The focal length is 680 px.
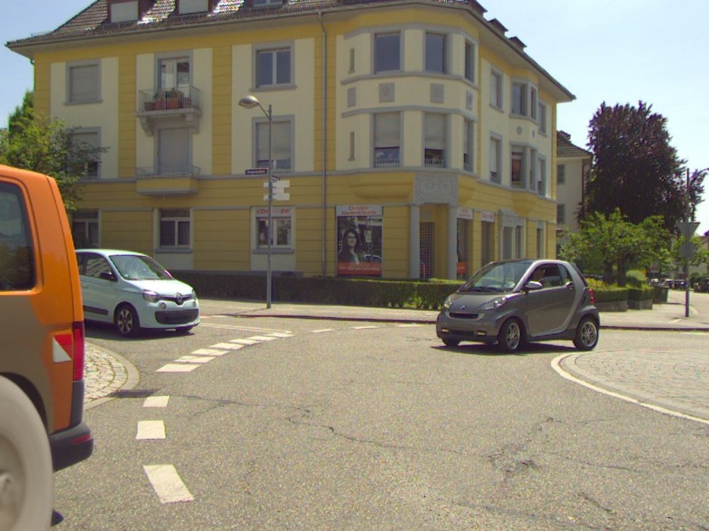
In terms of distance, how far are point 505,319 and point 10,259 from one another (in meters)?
9.21

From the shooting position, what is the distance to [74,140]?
3020 centimetres

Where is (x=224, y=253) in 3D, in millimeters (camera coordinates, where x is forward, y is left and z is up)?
(28670, 5558, 505)

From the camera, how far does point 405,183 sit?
26.8m

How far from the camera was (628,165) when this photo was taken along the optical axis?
51451mm

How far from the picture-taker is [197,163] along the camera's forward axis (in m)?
28.9

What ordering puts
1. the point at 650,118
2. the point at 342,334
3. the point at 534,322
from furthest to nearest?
the point at 650,118 → the point at 342,334 → the point at 534,322

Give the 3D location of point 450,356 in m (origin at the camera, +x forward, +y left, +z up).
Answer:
(10.41, -1.40, -1.30)

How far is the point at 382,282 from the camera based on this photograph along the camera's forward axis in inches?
845

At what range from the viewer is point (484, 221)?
33.2m

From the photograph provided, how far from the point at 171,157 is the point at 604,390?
2466 cm

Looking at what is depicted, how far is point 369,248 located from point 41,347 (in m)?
24.7

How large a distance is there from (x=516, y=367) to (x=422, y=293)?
11.9 meters

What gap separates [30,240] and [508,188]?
33303 mm

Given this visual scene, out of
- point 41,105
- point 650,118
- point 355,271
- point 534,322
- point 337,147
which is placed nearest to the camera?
point 534,322

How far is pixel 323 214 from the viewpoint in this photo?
27811 mm

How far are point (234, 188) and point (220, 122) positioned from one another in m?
2.79

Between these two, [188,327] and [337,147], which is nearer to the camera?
[188,327]

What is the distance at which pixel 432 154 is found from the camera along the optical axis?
32698mm

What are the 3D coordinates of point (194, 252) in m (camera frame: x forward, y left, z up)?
(28.91, 6.92, 0.55)

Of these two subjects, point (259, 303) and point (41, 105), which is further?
point (41, 105)

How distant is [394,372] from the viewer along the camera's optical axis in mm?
8773

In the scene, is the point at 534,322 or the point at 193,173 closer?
the point at 534,322
